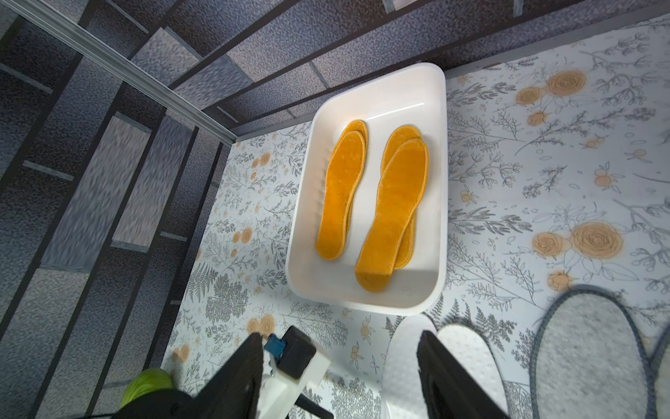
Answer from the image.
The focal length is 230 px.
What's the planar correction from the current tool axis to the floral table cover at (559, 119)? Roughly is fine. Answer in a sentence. That's 29 cm to the right and 5 cm up.
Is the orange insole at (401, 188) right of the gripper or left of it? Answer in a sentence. Pretty sure it's right.
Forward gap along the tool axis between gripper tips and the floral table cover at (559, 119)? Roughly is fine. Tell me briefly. About 26 cm along the axis.
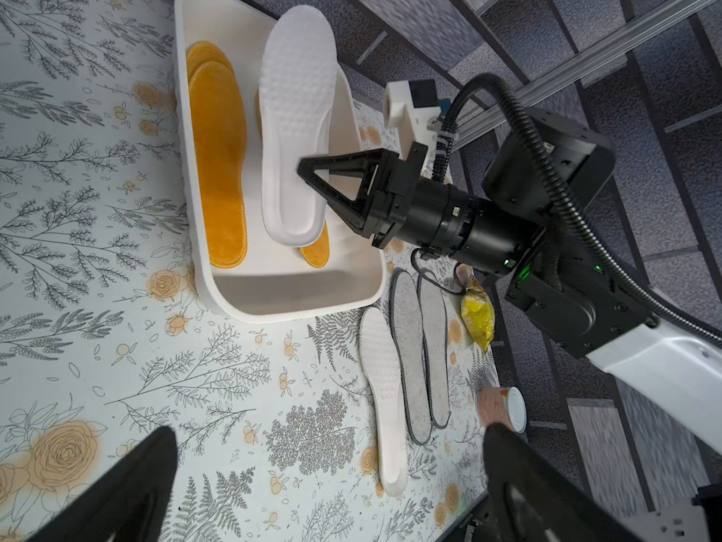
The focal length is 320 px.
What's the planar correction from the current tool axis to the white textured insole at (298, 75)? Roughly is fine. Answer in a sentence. That's 3 cm to the left and 10 cm up.
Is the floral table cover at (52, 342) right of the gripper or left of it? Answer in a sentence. Pretty sure it's left.
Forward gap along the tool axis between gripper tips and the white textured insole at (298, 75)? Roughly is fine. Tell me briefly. About 28 cm along the axis.
